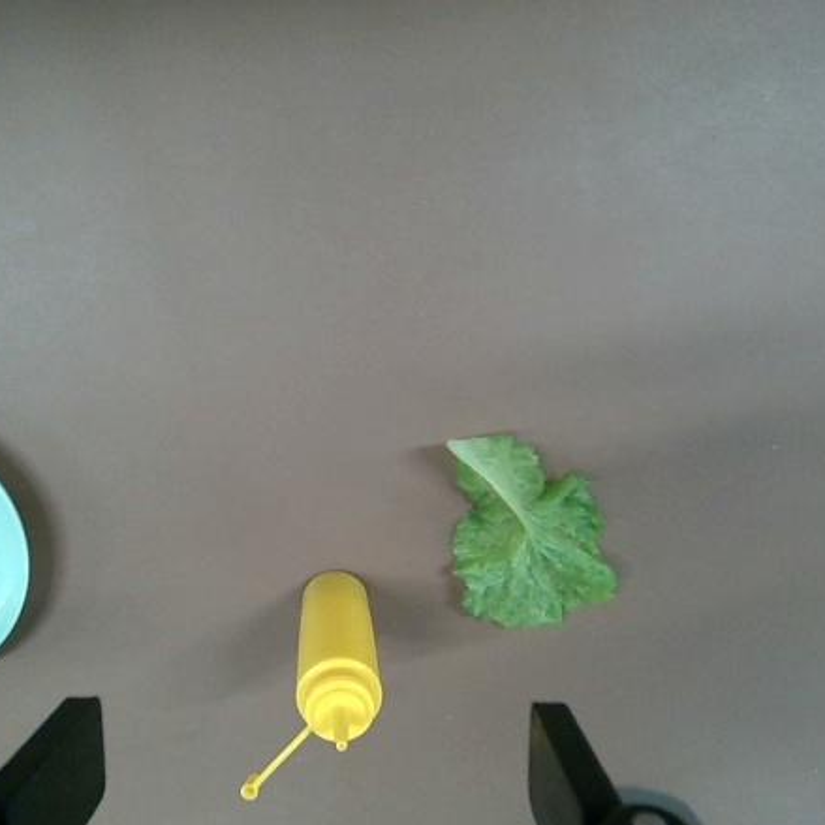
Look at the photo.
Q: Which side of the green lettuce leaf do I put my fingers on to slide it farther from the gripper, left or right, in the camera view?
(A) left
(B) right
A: (A) left
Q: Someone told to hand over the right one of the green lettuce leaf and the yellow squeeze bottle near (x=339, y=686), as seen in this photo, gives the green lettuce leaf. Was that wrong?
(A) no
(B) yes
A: (A) no
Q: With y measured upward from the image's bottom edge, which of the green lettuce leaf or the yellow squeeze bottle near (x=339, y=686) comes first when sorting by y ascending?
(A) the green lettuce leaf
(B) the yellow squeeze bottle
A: (B) the yellow squeeze bottle
